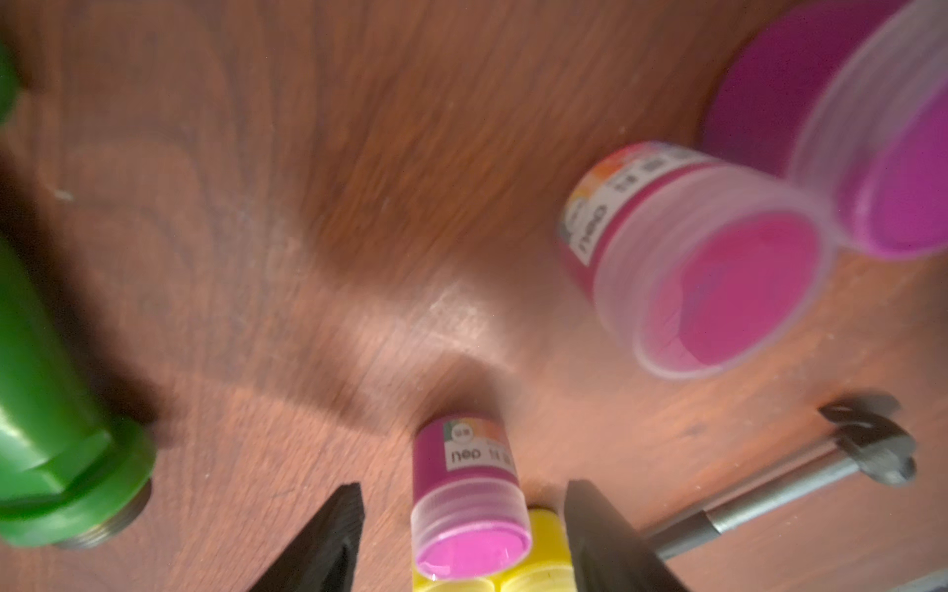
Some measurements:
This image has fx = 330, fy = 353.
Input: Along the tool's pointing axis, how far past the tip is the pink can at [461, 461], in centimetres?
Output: The pink can at [461, 461] lies ahead of the gripper tips, along the gripper axis, by 0.5 centimetres.
